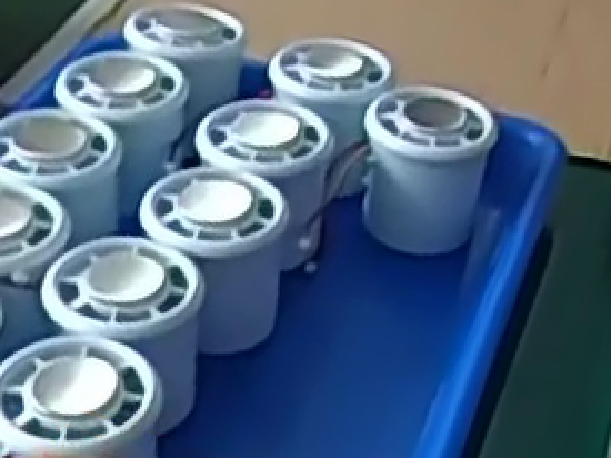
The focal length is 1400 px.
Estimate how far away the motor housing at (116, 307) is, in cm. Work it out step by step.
Opposite edges: (53, 263), (192, 409)
True size ≈ 7.3 cm
Size in the image = √((192 − 53)² + (409 − 263)²) = 202 px
Distance from the camera = focal length × true size ÷ size in the image = 1400 × 7.3 ÷ 202 = 50.6 cm
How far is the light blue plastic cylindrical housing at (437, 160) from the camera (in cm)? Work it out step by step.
Opposite edges: (429, 86), (429, 256)
True size ≈ 7.3 cm
Size in the image = 256 − 86 = 170 px
Distance from the camera = focal length × true size ÷ size in the image = 1400 × 7.3 ÷ 170 = 60.1 cm
